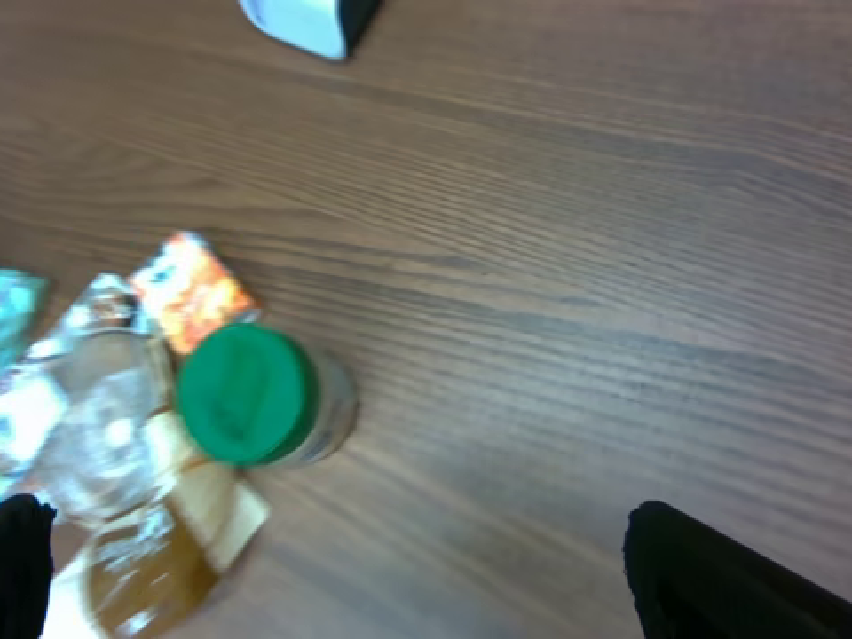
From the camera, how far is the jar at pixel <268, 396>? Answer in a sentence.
I'd say 10 inches.
